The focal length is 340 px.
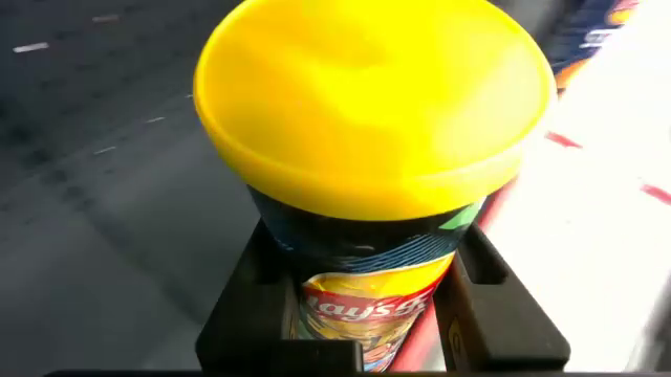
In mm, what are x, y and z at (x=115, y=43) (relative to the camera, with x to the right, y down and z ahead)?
(-170, -118, 266)

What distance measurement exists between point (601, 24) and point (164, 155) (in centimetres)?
45.1

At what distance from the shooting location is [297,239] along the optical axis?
6.8 centimetres

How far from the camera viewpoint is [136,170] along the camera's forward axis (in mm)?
345

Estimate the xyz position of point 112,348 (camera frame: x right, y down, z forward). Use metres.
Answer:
(-0.170, 0.117, 0.263)

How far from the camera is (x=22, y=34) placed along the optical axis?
0.221 m

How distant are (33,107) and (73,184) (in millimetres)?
79

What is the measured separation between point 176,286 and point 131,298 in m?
0.035

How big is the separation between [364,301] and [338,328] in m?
0.018

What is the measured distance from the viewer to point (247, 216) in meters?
0.333

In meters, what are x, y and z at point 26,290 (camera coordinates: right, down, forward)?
(-0.250, 0.077, 0.279)

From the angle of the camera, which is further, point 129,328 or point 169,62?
point 169,62

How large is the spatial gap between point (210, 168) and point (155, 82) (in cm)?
9.4

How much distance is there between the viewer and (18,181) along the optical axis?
26.9cm

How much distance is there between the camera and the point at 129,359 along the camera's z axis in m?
0.262

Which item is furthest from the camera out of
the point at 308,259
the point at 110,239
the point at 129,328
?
the point at 110,239

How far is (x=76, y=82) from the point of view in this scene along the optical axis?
0.856 feet

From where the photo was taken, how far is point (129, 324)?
0.897ft

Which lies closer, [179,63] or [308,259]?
[308,259]

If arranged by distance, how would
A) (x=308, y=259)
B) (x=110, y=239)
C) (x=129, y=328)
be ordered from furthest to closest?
(x=110, y=239) → (x=129, y=328) → (x=308, y=259)

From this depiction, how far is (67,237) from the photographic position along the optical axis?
1.000ft

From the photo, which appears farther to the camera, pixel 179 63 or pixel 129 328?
pixel 179 63

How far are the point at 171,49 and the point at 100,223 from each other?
170 millimetres
